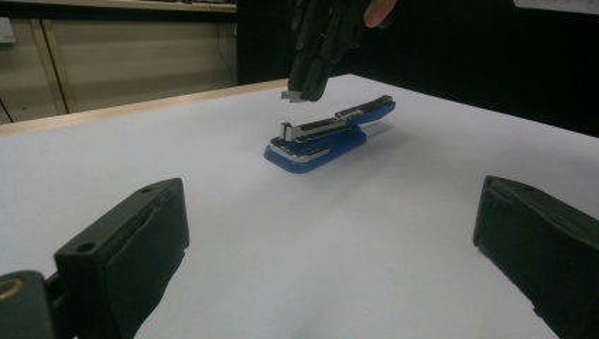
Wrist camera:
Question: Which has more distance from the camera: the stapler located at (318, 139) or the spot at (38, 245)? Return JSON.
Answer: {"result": "stapler located at (318, 139)"}

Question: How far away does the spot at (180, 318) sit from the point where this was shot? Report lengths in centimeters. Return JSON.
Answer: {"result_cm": 16.2}

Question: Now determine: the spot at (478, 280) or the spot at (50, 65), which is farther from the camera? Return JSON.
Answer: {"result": "spot at (50, 65)"}

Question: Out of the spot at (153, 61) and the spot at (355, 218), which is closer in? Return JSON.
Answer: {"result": "spot at (355, 218)"}

